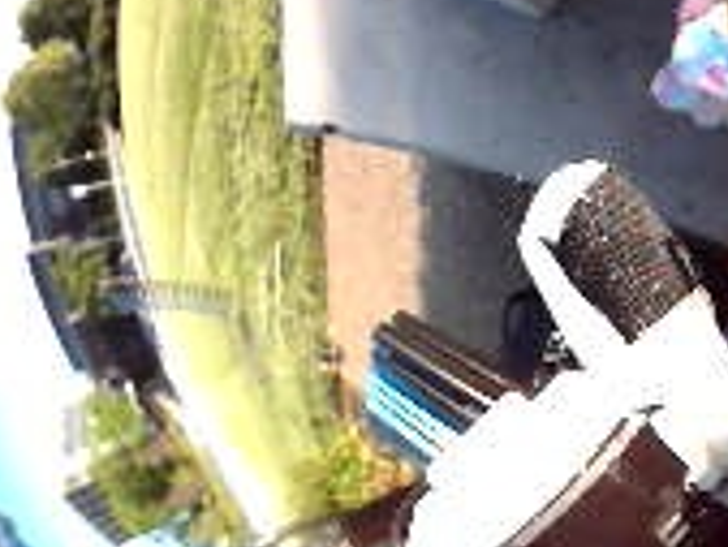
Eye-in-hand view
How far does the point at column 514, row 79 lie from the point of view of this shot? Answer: Looks like 294 millimetres.
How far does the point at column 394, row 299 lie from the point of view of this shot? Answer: Looks like 1425 millimetres.
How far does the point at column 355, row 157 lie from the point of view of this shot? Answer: Looks like 1284 millimetres.
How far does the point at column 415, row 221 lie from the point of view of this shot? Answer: Looks like 1174 millimetres.
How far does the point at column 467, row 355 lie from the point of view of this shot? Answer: Looks like 295 millimetres.
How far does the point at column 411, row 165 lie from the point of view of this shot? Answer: Looks like 1092 millimetres.
